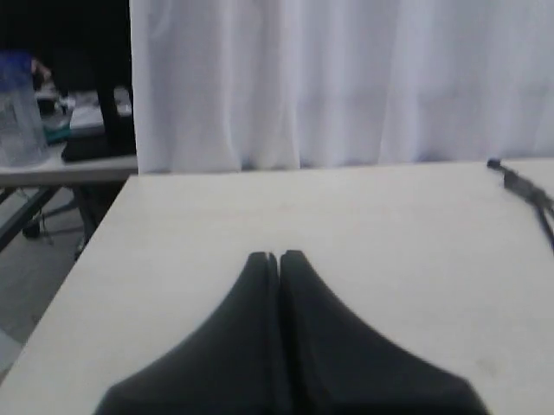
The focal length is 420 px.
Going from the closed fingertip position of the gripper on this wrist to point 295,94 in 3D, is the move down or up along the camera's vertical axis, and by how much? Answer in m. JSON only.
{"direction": "up", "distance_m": 0.173}

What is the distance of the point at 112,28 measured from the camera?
0.71 m

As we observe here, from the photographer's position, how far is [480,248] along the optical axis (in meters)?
0.49

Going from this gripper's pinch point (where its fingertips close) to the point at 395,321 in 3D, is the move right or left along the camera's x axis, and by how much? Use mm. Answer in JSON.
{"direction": "right", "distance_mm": 109}

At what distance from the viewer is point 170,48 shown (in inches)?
24.20

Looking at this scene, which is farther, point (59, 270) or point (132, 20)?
point (59, 270)

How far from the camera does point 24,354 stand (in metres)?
0.37

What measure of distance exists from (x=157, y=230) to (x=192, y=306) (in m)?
0.16

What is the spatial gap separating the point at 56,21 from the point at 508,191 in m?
0.76

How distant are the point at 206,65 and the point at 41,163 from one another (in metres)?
0.37

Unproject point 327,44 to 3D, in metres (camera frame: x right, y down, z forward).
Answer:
(0.075, -0.207, 0.615)

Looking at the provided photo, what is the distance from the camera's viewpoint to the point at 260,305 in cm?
8.6

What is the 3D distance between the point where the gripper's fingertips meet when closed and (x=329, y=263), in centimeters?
36.5

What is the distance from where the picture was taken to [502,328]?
0.39 metres

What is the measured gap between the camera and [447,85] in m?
0.66

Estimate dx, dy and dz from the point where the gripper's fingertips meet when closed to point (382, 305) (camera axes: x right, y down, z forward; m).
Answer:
(0.102, 0.082, 0.296)

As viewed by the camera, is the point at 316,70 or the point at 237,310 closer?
the point at 237,310

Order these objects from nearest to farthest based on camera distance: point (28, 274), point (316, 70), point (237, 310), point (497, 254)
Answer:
1. point (237, 310)
2. point (497, 254)
3. point (316, 70)
4. point (28, 274)

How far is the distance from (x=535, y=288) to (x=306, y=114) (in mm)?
383

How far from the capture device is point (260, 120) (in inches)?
26.26

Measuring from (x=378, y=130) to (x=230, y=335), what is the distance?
641 mm

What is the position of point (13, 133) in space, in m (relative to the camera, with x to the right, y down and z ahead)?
(-0.453, -0.095, 0.745)

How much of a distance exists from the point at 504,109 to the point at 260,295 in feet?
2.30

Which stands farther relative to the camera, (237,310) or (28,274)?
(28,274)

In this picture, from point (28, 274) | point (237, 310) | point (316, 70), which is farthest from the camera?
point (28, 274)

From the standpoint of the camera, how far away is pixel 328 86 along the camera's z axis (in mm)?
641

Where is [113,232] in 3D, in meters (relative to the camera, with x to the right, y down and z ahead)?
(-0.207, 0.056, 0.548)
